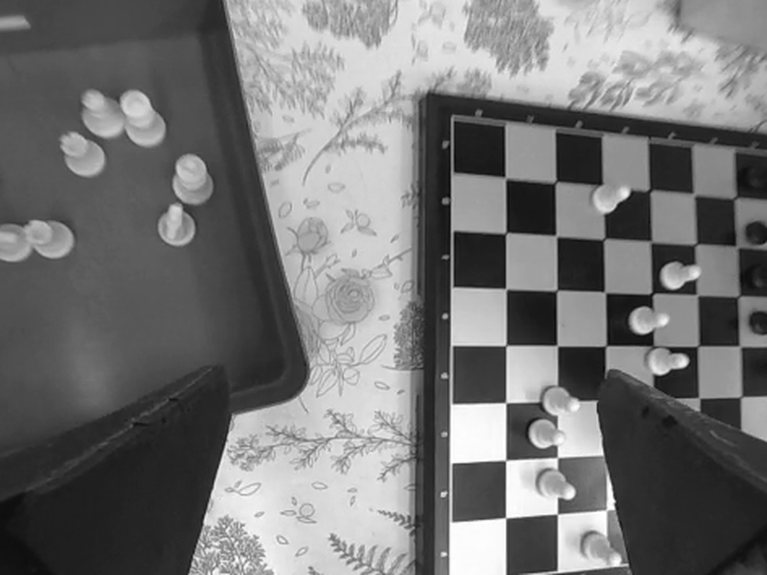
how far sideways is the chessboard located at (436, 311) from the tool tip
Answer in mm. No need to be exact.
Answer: right by 12 mm
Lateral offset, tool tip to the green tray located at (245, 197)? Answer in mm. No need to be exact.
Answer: left by 90 mm
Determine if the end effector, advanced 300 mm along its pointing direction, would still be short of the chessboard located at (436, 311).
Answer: no
